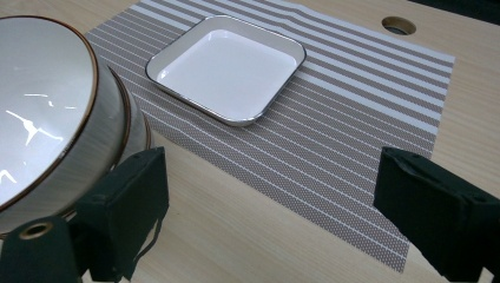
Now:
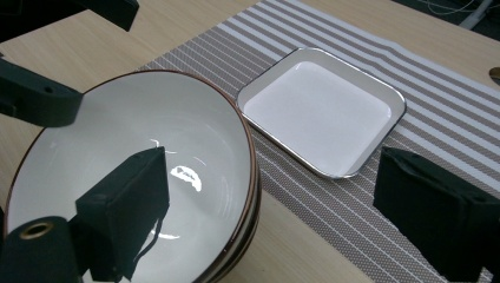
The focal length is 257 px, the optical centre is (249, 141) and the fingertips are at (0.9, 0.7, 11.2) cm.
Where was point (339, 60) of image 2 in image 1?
[245, 23]
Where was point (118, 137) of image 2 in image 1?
out of view
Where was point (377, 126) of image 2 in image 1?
[283, 76]
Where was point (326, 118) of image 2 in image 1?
[236, 76]
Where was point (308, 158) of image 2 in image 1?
[217, 111]
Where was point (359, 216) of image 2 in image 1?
[267, 153]
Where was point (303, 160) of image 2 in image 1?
[214, 113]
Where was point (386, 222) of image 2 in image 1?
[294, 156]
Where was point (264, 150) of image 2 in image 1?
[178, 111]
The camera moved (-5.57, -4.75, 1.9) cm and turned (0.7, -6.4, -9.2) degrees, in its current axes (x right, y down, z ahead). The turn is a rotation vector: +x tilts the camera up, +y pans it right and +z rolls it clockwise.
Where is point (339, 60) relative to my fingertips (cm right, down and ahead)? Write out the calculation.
In image 1: (245, 23)
Lens distortion: small
Without the rotation = (245, 23) rotated by (-0.7, 6.4, 9.2) degrees = (292, 29)
Parallax in x = 292 − 339 = -47 px
Pixels from centre = 292 − 249 = 43 px
Depth = (focal length × move right − pixels from centre × move ahead) ÷ parallax = (257 × (-5.57) − 43 × 1.9) ÷ (-47) = (-1431.49 − 81.7) ÷ (-47) = -1513.19 ÷ (-47) = 32.2 cm
Right of the camera = (x − centre x) × depth ÷ focal length = (339 − 249) × 32.2 ÷ 257 = 11.3 cm
Down from the camera = (y − centre y) × depth ÷ focal length = (60 − 141) × 32.2 ÷ 257 = -10.1 cm
From the fingertips = (right, down, depth) − fingertips = (11.3, -10.1, 32.2) − (0.9, 0.7, 11.2) = (10.4, -10.8, 21.0) cm
Between the fingers? no
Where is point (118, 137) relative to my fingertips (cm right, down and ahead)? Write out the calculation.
In image 1: out of view, so can't triangulate
Depth by eye ≈ 18.0 cm
Right of the camera = (x − centre x) × depth ÷ focal length = (118 − 249) × 18.0 ÷ 257 = -9.2 cm
Down from the camera = (y − centre y) × depth ÷ focal length = (137 − 141) × 18.0 ÷ 257 = -0.3 cm
From the fingertips = (right, down, depth) − fingertips = (-9.2, -0.3, 18.0) − (0.9, 0.7, 11.2) = (-10.1, -1.0, 6.8) cm
Between the fingers? no
